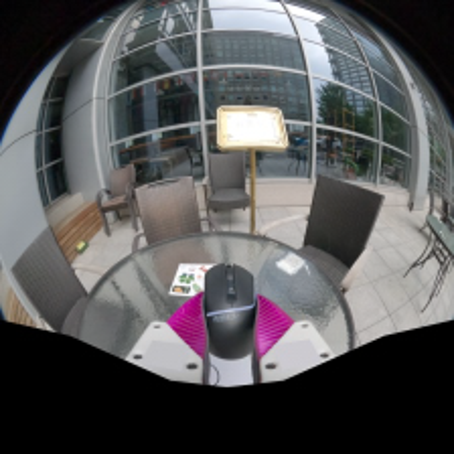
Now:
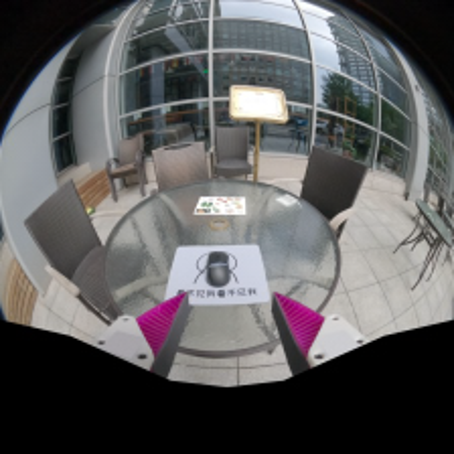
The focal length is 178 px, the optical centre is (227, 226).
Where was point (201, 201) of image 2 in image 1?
[179, 273]
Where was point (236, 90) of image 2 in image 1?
[223, 112]
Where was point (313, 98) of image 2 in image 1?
[311, 114]
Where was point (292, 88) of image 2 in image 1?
[288, 104]
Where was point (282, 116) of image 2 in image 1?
[281, 142]
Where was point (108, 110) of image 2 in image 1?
[97, 137]
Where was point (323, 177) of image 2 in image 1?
[331, 212]
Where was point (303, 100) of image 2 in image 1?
[300, 117]
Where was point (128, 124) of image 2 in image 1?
[120, 152]
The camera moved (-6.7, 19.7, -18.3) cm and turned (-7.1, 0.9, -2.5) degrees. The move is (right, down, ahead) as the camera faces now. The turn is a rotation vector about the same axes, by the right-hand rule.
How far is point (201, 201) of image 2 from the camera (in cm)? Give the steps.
Same point in image 1: (179, 273)
Lens distortion: small
With the camera's turn undone = (179, 273) rotated by (7.1, -0.9, 2.5) degrees = (176, 248)
Disparity in y = 248 - 201 = 47 px
Pixels from centre = 248 - 226 = 22 px
Depth = (focal length * move down - pixels from centre * move ahead) / disparity = (178 * 19.7 - 22 * (-18.3)) / 47 = (3506.6 - (-402.6)) / 47 = 3909.2 / 47 = 83.2 cm
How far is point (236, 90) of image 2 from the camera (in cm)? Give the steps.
Same point in image 1: (223, 112)
Lens distortion: too large to triangulate
Estimated depth: about 105.8 cm
